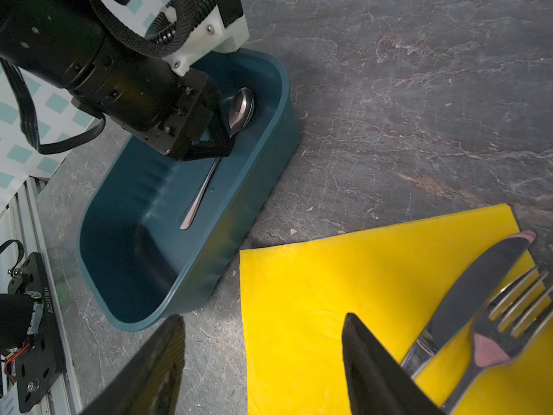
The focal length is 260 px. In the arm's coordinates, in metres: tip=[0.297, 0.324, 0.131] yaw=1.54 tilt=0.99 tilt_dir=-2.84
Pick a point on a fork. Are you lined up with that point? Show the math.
Fork: pixel (508, 332)
Where the gripper would land if lowered straight down: (330, 324)
Offset right in the image ≈ 0.102 m
Offset up in the image ≈ -0.003 m
Image right, in the arm's axes = (cos(yaw), sin(yaw)) = (cos(1.54), sin(1.54)) = (0.031, 1.000)
Image up, in the arm's axes = (-sin(yaw), cos(yaw)) = (-1.000, 0.031)
Move = offset right * image right + offset up * image up = 0.102 * (0.031, 1.000) + (-0.003) * (-1.000, 0.031) = (0.006, 0.102) m
New position = tip + move = (0.297, 0.324) + (0.006, 0.102) = (0.303, 0.426) m
Length of the move = sqrt(0.006^2 + 0.102^2) = 0.102 m
Lined up (within 0.02 m)? 0.102 >= 0.02, so no
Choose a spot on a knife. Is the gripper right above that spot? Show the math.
Knife: pixel (476, 288)
Where the gripper would land if lowered straight down: (330, 324)
Offset right in the image ≈ 0.093 m
Offset up in the image ≈ 0.020 m
Image right, in the arm's axes = (cos(yaw), sin(yaw)) = (cos(1.54), sin(1.54)) = (0.031, 1.000)
Image up, in the arm's axes = (-sin(yaw), cos(yaw)) = (-1.000, 0.031)
Move = offset right * image right + offset up * image up = 0.093 * (0.031, 1.000) + 0.020 * (-1.000, 0.031) = (-0.017, 0.094) m
New position = tip + move = (0.297, 0.324) + (-0.017, 0.094) = (0.280, 0.418) m
Length of the move = sqrt((-0.017)^2 + 0.094^2) = 0.096 m
Lined up (within 0.02 m)? 0.096 >= 0.02, so no
